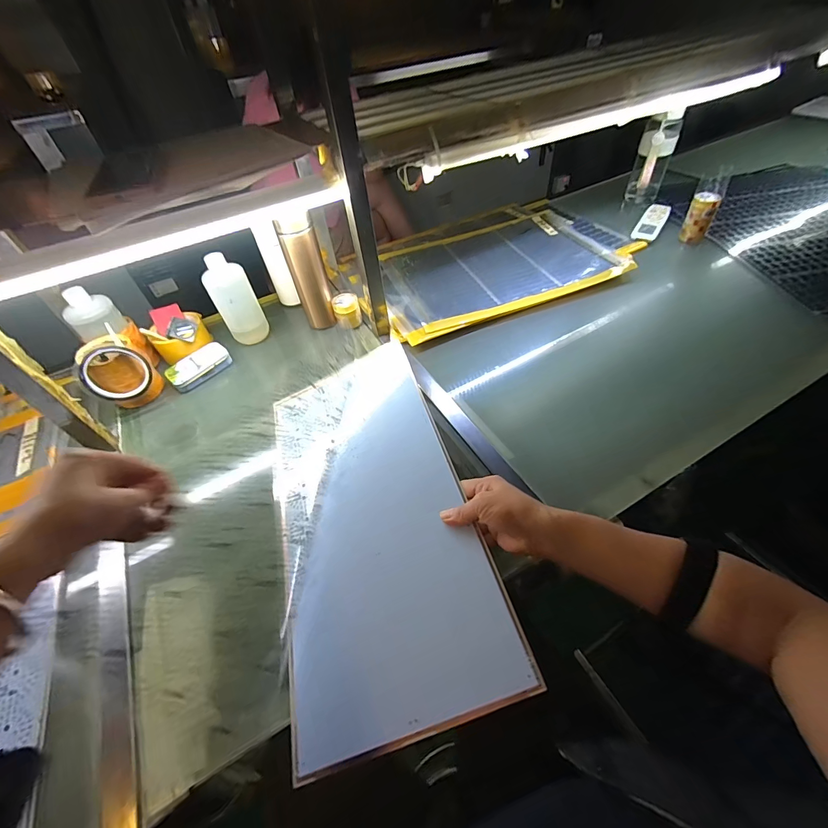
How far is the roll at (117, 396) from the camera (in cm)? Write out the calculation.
Edges: (78, 373), (153, 373)
True size ≈ 12.4 cm
Size in pixels = 153 - 78 = 75 px
Focal length ≈ 380 px
Distance from the camera = focal length * true size / size in pixels = 380 * 12.4 / 75 = 62.8 cm
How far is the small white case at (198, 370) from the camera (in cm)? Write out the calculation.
Edges: (171, 384), (227, 350)
True size ≈ 12.4 cm
Size in pixels = sqrt((227 - 171)^2 + (384 - 350)^2) = 66 px
Distance from the camera = focal length * true size / size in pixels = 380 * 12.4 / 66 = 71.4 cm
